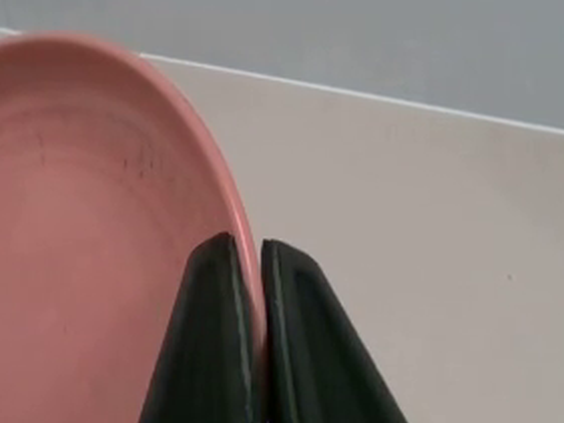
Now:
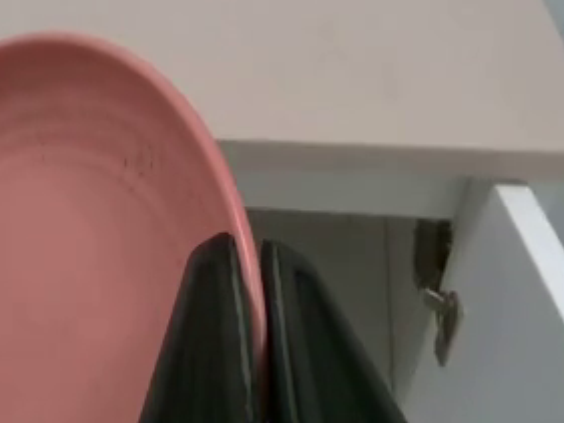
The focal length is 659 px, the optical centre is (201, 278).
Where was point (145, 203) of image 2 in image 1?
moved
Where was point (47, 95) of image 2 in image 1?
moved
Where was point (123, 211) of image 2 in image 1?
moved
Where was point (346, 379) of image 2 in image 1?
on the gripper
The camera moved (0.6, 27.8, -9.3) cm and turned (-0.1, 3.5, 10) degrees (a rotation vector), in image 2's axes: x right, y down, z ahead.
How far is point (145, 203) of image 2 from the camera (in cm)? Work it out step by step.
Match in image 1: it moved, so can't triangulate
Depth ~ 14.6 cm
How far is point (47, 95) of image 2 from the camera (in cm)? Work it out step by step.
Match in image 1: it moved, so can't triangulate
Depth ~ 15.7 cm
